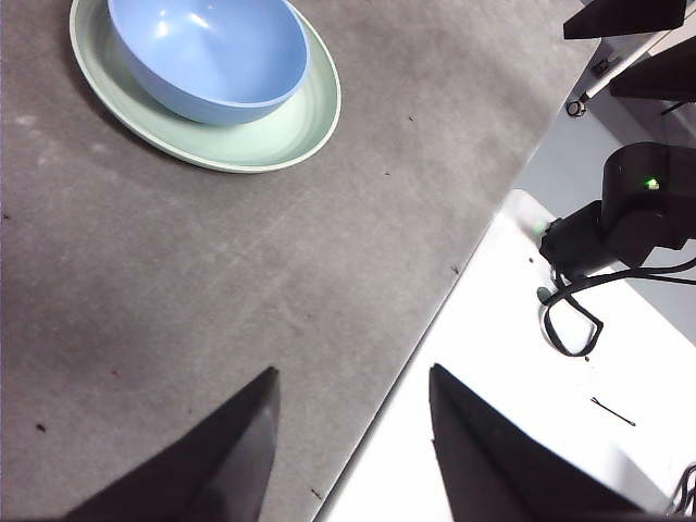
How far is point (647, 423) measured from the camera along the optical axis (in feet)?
1.575

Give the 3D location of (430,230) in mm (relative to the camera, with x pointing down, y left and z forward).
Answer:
(-29, -67, 445)

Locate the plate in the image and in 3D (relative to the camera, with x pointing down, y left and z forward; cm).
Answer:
(277,135), at (-10.2, 6.3, 40.1)

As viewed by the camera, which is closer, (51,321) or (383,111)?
(51,321)

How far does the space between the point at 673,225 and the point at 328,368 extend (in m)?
0.284

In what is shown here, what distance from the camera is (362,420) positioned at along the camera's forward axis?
0.343 metres

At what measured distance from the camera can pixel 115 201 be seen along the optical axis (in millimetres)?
320

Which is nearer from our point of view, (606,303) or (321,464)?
(321,464)

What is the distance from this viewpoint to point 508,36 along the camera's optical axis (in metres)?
0.648

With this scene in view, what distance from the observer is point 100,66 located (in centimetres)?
33.9

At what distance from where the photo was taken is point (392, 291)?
397mm

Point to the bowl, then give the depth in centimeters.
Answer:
[209,56], 39.5 centimeters

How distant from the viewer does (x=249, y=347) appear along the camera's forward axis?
0.325 m

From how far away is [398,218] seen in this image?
0.432 m

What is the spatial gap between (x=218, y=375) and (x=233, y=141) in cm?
17.8

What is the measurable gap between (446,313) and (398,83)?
9.65 inches

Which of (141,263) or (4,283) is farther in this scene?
(141,263)

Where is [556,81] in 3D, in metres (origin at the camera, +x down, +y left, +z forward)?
(-0.242, -0.267, 0.664)

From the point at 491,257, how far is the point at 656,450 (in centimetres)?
24.3
